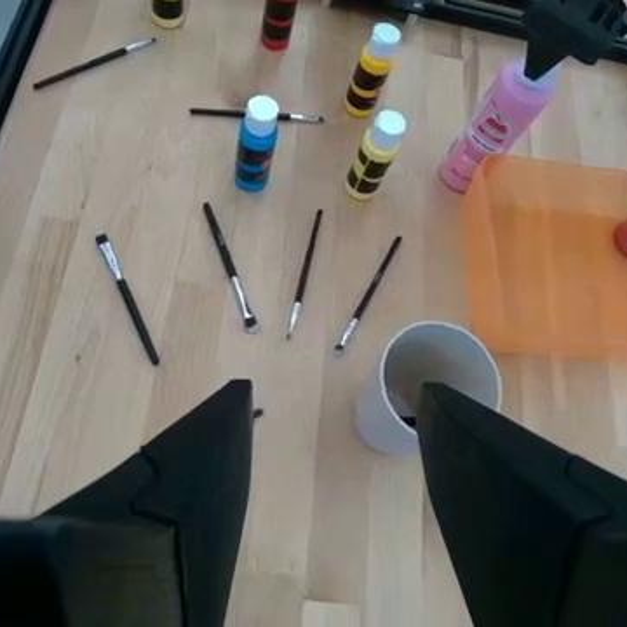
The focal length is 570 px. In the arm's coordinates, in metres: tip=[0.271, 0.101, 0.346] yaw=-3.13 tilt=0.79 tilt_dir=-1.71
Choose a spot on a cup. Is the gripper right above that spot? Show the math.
Cup: pixel (436, 354)
Where the gripper would land: (234, 522)
Offset right in the picture ~ 0.140 m
Offset up in the picture ~ 0.113 m
Picture right, in the arm's axes = (cos(yaw), sin(yaw)) = (cos(-3.13), sin(-3.13)) = (-1.000, -0.012)
Picture up, in the arm's axes = (-sin(yaw), cos(yaw)) = (0.012, -1.000)
Move = offset right * picture right + offset up * picture up = 0.140 * (-1.000, -0.012) + 0.113 * (0.012, -1.000) = (-0.139, -0.115) m
New position = tip + move = (0.271, 0.101) + (-0.139, -0.115) = (0.132, -0.014) m
Distance to move = sqrt((-0.139)**2 + (-0.115)**2) = 0.180 m
Lined up (within 0.02 m)? 0.180 >= 0.02, so no
